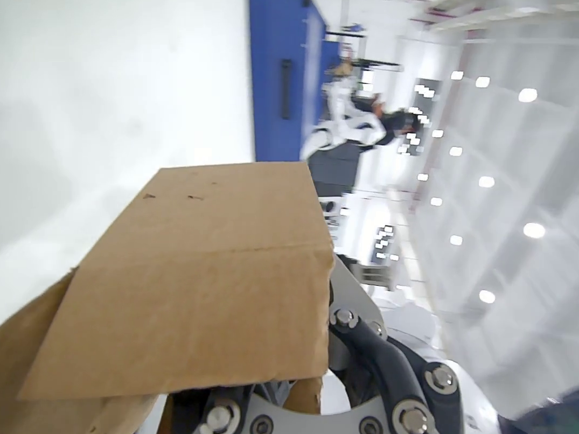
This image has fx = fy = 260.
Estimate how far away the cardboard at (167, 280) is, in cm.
6.6
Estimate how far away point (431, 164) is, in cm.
853.1
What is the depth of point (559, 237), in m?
4.229
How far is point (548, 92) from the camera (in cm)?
448.2
